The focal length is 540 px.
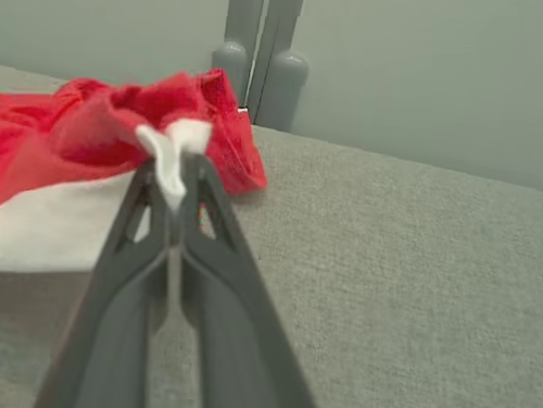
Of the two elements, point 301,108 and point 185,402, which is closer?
point 185,402

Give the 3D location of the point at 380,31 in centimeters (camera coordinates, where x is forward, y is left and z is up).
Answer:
(55.7, -10.9, 17.4)

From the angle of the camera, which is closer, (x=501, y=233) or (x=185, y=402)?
(x=185, y=402)

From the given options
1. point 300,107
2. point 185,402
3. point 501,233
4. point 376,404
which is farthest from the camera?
point 300,107

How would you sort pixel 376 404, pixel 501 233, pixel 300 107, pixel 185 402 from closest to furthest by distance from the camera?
pixel 185 402 → pixel 376 404 → pixel 501 233 → pixel 300 107

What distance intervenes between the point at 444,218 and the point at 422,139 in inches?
13.78

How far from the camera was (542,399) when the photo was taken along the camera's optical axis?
258 mm

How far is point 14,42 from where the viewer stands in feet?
2.023

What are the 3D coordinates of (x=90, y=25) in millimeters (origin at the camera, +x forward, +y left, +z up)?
(584, 208, 207)

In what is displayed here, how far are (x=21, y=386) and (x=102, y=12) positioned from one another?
47.5 cm

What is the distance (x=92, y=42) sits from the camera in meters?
0.603

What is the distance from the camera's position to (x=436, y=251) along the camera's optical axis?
30.0cm

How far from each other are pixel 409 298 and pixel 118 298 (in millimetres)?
222

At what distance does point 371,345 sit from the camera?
25.4 cm

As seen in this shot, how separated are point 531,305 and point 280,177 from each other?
0.132 metres

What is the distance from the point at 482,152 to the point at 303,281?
1.472 feet

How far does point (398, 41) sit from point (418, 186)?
0.278 m

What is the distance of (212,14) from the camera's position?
56.1cm

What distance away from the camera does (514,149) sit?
25.19 inches

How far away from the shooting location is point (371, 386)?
242 millimetres

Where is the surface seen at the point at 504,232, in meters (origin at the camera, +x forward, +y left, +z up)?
(0.322, -0.121, -0.013)

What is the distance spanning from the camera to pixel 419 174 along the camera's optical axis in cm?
34.2

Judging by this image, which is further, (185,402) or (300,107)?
(300,107)
